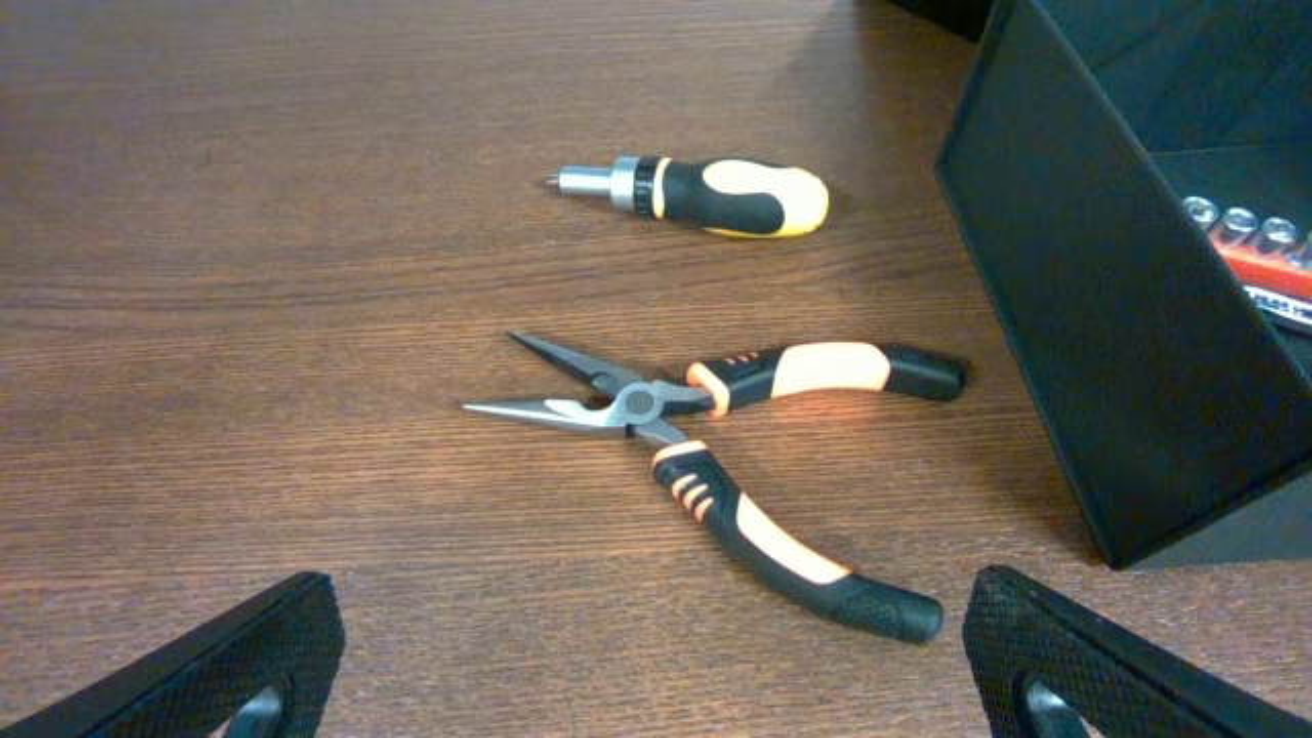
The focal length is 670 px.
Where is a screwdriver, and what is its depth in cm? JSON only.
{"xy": [749, 197], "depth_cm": 25.1}
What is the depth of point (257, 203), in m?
0.296
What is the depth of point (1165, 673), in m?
0.063
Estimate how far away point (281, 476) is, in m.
0.222
